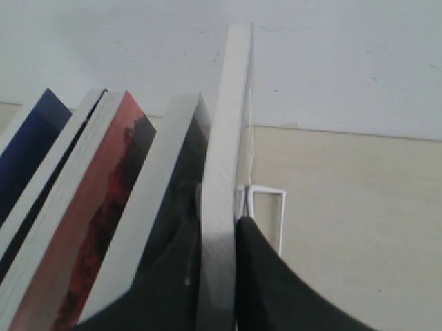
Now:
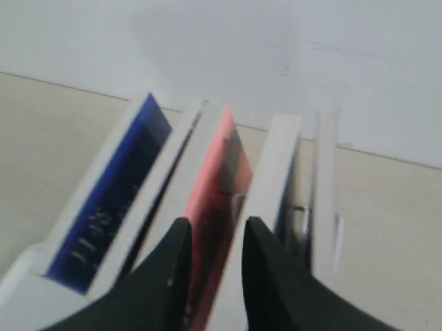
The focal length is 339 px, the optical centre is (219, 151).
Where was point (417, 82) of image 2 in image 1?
[340, 48]
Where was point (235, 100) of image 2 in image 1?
[171, 94]
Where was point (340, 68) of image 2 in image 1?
[263, 44]
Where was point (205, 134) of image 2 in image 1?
[99, 124]
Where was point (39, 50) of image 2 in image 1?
out of view
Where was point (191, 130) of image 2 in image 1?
[85, 122]
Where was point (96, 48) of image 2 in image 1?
[18, 58]
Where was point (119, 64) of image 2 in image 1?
[45, 72]
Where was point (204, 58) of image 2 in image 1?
[128, 52]
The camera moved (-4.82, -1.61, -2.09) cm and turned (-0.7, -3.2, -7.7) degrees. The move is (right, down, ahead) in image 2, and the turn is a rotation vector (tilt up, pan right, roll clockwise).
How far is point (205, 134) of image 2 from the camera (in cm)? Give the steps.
Match in image 1: (99, 124)
Lens distortion: small
With the camera's turn undone = (99, 124) rotated by (0.7, 3.2, 7.7) degrees = (125, 106)
Parallax in x = 125 - 205 = -80 px
Pixels from centre = 125 - 219 = -94 px
Depth = (focal length * move right - pixels from centre * move ahead) / parallax = (339 * (-4.82) - (-94) * (-2.09)) / (-80) = (-1633.98 - 196.46) / (-80) = -1830.44 / (-80) = 22.9 cm
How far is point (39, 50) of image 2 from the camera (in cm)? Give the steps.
Match in image 1: out of view, so can't triangulate
Depth ~ 58.2 cm
